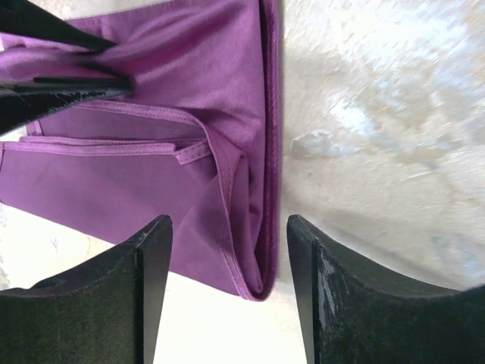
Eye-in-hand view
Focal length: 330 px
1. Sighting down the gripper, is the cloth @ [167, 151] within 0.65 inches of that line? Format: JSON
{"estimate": false}
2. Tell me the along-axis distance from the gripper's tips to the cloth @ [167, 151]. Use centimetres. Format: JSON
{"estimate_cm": 6.0}
